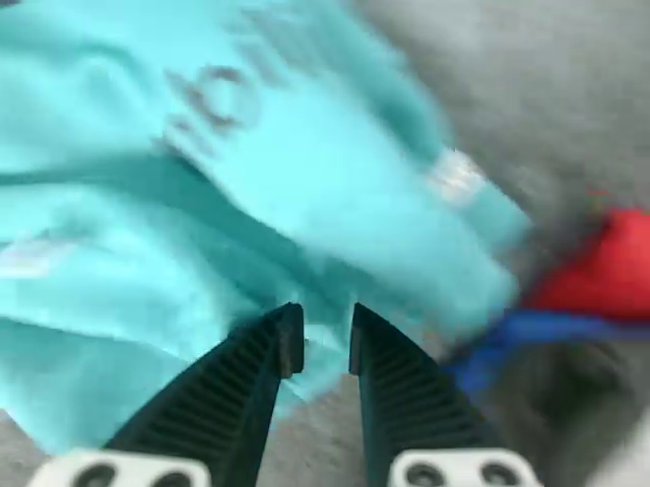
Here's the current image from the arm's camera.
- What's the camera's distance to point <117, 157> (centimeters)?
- 12.8 centimeters
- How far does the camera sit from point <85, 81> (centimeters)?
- 11.8 centimeters
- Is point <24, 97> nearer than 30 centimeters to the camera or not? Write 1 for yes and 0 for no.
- 1
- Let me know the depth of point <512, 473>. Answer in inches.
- 2.9 inches
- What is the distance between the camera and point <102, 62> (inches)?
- 4.6 inches
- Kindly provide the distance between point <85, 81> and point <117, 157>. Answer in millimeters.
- 21 millimeters
